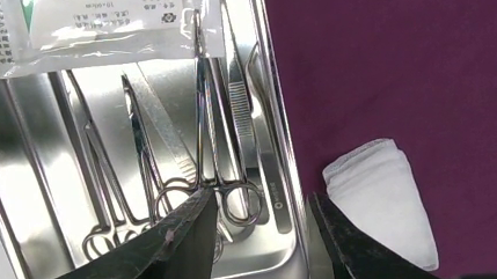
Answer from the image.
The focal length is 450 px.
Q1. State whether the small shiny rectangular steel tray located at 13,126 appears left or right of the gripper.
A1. left

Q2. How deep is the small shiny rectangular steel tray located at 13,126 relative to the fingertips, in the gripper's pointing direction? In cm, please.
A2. 9.1 cm forward.

